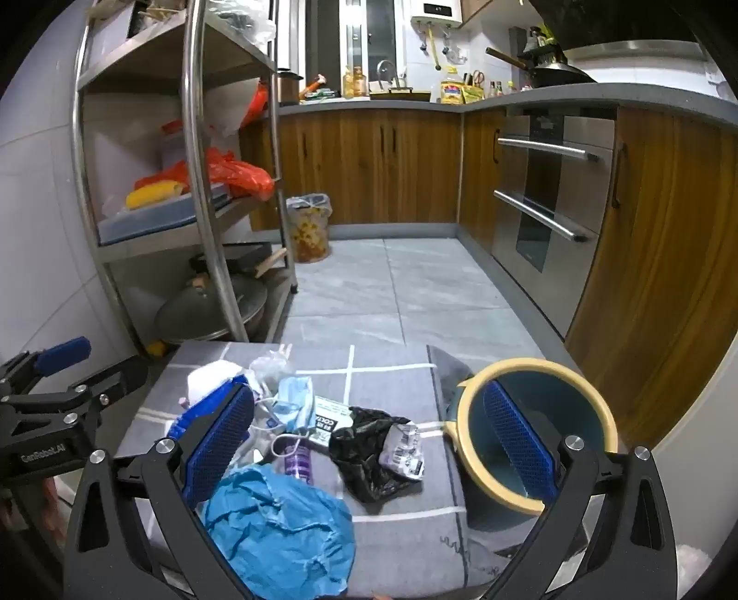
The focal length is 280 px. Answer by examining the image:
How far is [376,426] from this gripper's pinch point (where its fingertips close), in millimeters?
172

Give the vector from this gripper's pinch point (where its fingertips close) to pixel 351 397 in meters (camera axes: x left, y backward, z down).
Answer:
(0.029, -0.285, 0.104)

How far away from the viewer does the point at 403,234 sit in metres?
1.624

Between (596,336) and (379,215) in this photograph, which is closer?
(596,336)

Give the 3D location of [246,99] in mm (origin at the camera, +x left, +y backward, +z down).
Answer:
(465, -784, -775)

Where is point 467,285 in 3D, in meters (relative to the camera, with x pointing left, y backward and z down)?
(-0.418, -1.164, -0.082)

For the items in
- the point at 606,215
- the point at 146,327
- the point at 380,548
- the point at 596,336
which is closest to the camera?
the point at 380,548

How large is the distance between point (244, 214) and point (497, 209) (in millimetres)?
962

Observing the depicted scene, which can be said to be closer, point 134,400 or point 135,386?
point 135,386

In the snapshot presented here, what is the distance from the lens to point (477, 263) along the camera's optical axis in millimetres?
1347

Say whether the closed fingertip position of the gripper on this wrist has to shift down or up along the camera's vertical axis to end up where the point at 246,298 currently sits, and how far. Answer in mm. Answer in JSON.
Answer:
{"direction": "up", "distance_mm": 52}

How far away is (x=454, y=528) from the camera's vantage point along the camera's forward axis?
0.762 ft

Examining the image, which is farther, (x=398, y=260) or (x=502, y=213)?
(x=398, y=260)

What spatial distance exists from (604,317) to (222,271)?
82.8 centimetres

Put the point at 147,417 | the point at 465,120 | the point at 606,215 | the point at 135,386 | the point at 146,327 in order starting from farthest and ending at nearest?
the point at 465,120
the point at 146,327
the point at 606,215
the point at 147,417
the point at 135,386

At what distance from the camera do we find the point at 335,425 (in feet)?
1.150

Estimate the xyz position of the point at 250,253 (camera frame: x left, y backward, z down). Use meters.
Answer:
(0.384, -0.847, -0.167)

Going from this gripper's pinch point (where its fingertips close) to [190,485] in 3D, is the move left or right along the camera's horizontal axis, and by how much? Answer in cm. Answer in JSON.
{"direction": "left", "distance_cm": 5.5}

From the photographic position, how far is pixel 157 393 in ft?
1.283

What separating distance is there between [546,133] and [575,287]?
46.7 cm

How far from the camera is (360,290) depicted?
1.146m

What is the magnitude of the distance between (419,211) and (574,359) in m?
1.189

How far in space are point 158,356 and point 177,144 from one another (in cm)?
60.0

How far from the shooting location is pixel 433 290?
1140mm

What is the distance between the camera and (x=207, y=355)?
19.17 inches

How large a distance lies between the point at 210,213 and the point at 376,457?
1.494 ft

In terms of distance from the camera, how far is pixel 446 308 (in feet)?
3.376
